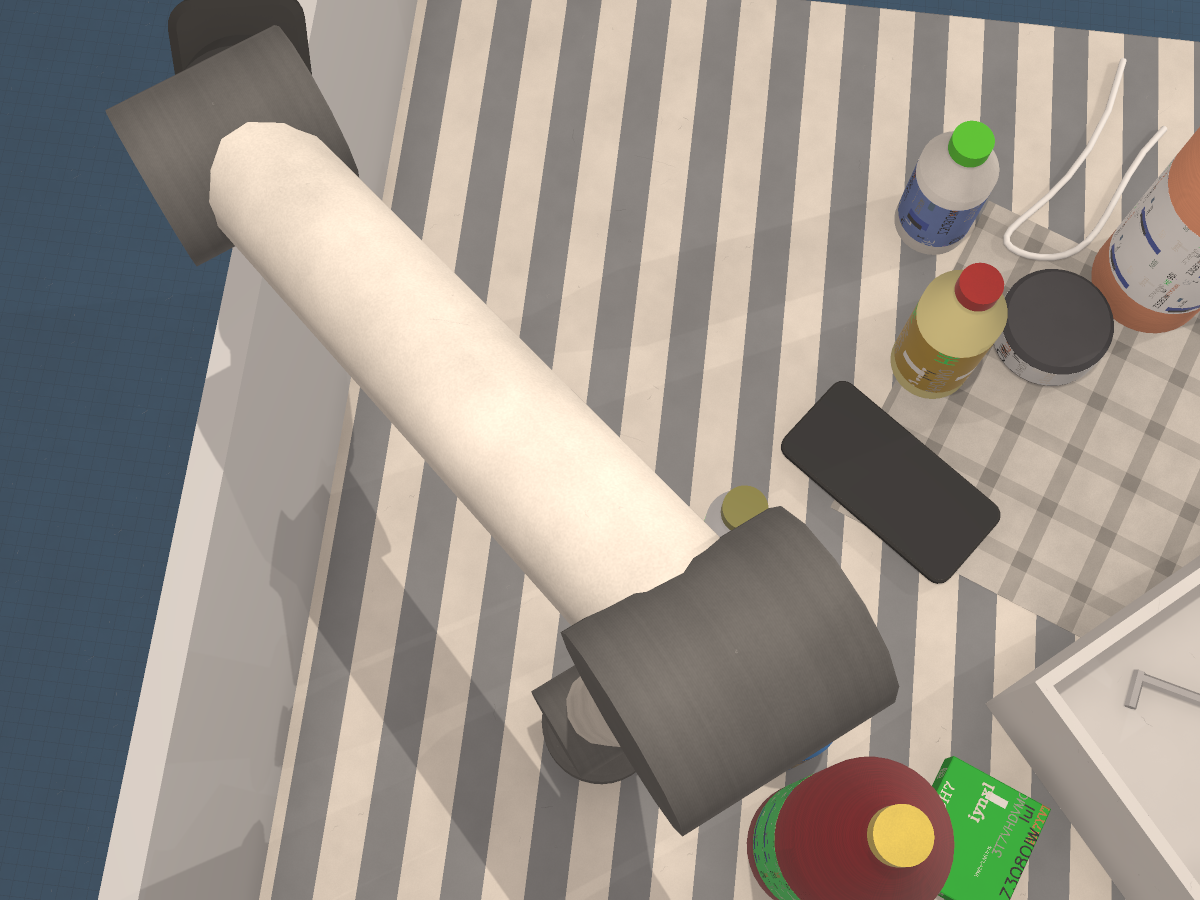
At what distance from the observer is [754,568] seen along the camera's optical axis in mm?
371

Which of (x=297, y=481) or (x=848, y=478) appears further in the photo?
(x=848, y=478)

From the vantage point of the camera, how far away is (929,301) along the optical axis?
3.262 ft

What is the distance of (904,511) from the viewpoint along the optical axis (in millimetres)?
1060

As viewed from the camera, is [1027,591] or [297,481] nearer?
[297,481]

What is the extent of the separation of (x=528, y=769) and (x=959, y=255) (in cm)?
51.7

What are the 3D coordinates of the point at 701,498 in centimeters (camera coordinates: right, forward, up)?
(7.6, 107.0, -3.6)

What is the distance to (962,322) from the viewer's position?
97.7cm

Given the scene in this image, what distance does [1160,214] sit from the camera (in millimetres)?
989

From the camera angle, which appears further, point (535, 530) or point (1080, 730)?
point (1080, 730)

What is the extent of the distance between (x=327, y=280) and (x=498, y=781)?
0.624m

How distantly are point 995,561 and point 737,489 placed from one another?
0.242m

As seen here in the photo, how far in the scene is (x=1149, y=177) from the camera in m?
1.149

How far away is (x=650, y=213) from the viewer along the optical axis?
3.728 feet

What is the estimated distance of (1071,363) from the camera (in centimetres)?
106.5

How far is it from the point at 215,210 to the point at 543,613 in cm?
59.0

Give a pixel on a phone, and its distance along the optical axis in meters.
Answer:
(890,481), 1.066 meters

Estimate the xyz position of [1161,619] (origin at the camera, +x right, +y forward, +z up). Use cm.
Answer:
(40.8, 104.4, -12.3)
